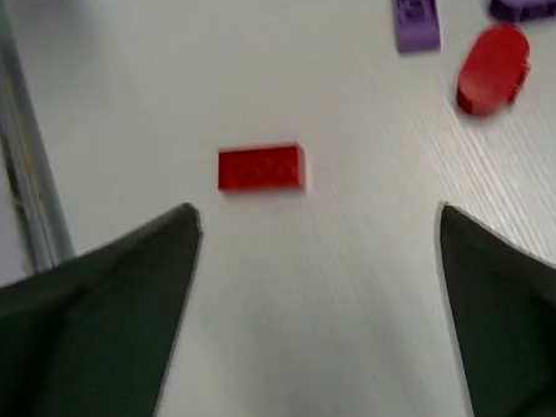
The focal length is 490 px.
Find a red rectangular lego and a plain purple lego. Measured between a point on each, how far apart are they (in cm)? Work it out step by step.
Red rectangular lego: pixel (271, 167), depth ≈ 37.0 cm
Plain purple lego: pixel (412, 3), depth ≈ 38.2 cm
Gap across the image ≈ 16.8 cm
Depth gap = 38.2 - 37.0 = 1.2 cm
Total distance = √(gap across the image² + depth gap²) = √(16.8² + 1.2²) = 16.8 cm
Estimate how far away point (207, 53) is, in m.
0.43
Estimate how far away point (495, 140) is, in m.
0.36
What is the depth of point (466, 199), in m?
0.36
